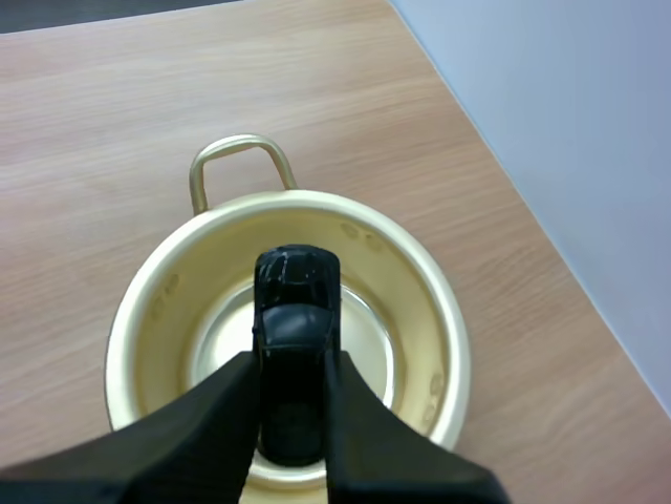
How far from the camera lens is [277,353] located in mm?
107

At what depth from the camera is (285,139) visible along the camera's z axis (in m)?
0.324

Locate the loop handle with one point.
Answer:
[237, 142]

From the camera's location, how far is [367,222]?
0.728 ft

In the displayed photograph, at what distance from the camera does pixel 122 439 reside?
2.57 inches

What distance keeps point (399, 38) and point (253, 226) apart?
286 mm

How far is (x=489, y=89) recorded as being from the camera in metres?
0.326

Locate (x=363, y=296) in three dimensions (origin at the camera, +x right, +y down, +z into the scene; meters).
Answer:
(0.016, 0.026, 0.261)

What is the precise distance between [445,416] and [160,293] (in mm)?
144

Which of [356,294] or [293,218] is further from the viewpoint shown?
[356,294]

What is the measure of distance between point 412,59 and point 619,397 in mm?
325

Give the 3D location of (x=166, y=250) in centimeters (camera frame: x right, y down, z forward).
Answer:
(-8.4, -0.3, 19.8)

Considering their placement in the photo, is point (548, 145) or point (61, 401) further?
point (548, 145)

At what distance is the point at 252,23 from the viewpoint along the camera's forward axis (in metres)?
0.380

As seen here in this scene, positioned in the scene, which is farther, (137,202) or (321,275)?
(137,202)

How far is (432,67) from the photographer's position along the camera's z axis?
0.382 metres

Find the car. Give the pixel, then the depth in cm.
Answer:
[300, 295], 11.6 cm

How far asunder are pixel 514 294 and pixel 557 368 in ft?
0.179

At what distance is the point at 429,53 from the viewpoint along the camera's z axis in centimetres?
38.8
